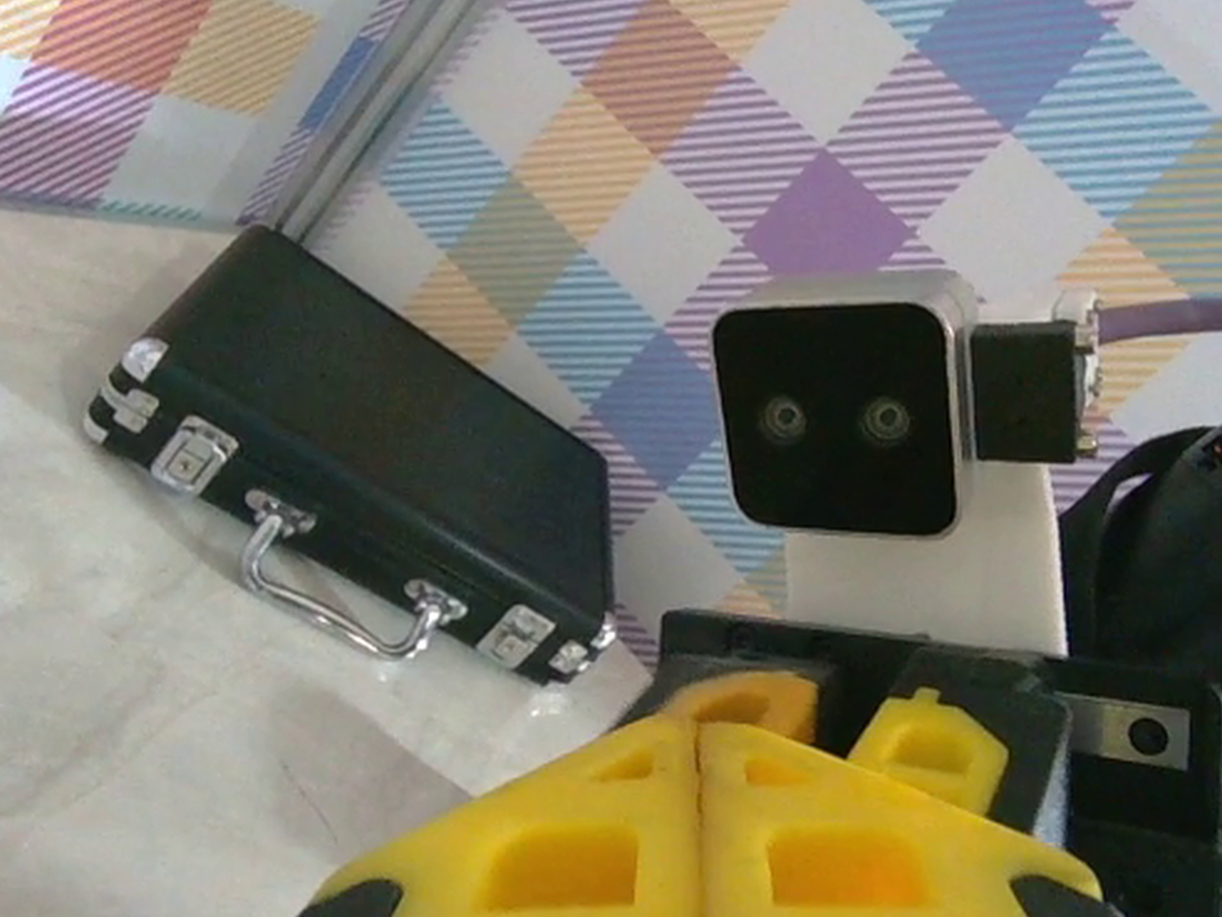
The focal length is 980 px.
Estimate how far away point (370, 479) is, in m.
0.509
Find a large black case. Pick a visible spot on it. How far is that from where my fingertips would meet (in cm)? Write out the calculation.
Where the fingertips would meet: pixel (700, 777), depth ≈ 9.3 cm
Large black case: pixel (360, 444), depth ≈ 52.3 cm
Ahead = object depth - fingertip depth = 52.3 - 9.3 = 43.0 cm
Right of the fingertips ≈ -17.9 cm
Down from the fingertips ≈ -1.6 cm
Distance = sqrt(ahead^2 + right^2 + down^2) = sqrt(43.0^2 + (-17.9)^2 + (-1.6)^2) = 46.6 cm
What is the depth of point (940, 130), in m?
0.653
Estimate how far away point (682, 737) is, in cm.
8.5
